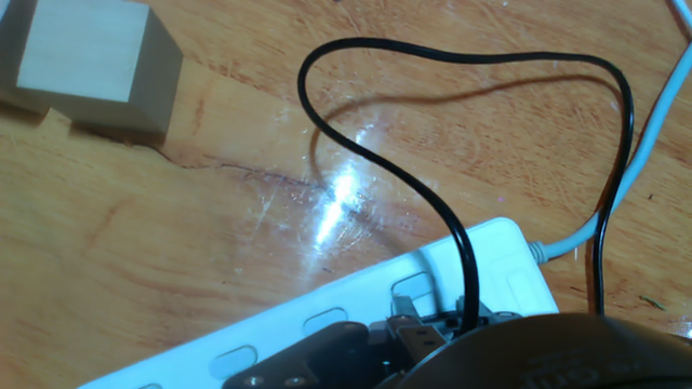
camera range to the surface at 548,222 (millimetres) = 261
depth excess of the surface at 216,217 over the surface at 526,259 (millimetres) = 56
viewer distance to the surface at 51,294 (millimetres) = 249
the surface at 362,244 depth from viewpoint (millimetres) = 257
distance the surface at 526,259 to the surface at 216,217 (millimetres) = 154
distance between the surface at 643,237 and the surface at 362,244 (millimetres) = 149
